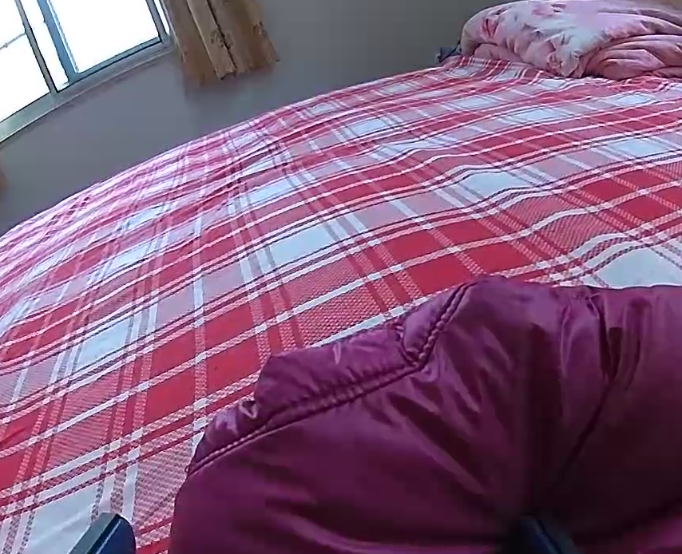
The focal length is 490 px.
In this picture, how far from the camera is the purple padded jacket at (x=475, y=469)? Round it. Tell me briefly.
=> Its depth is about 9 cm.
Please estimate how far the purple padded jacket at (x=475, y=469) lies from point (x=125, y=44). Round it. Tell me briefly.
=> Around 225 cm, point to point.
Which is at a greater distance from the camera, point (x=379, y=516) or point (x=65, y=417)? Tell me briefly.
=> Point (x=65, y=417) is more distant.
